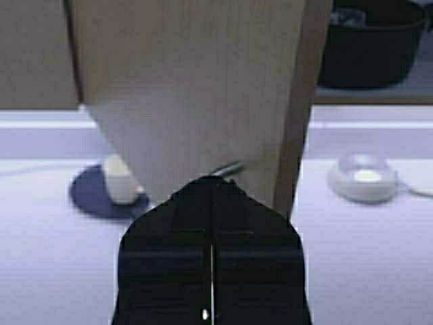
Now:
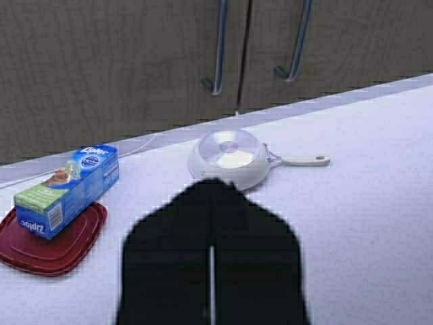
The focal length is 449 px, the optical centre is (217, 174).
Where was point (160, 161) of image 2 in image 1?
[311, 173]
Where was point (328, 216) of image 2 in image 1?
out of view
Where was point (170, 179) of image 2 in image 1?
[317, 187]
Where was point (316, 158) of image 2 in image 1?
out of view
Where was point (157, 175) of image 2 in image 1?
[307, 182]
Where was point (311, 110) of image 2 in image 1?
out of view
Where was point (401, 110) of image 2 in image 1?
out of view
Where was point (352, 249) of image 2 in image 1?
out of view
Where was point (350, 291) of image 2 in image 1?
out of view
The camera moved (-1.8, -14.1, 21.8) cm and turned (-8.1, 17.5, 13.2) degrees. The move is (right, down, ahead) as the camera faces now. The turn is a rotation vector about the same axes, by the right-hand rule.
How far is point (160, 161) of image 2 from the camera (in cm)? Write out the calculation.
In image 1: (311, 173)
Lens distortion: small
Without the rotation = (311, 173) rotated by (8.1, -17.5, -13.2) degrees = (164, 104)
Parallax in y = 104 − 161 = -57 px
Pixels from centre = 104 − 174 = -70 px
Depth = (focal length × move down − pixels from centre × move ahead) ÷ parallax = (449 × (-14.1) − (-70) × 21.8) ÷ (-57) = (-6330.9 − (-1526)) ÷ (-57) = -4804.9 ÷ (-57) = 84.3 cm
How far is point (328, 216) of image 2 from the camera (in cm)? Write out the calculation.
In image 1: out of view, so can't triangulate
Depth by eye ≈ 76.5 cm
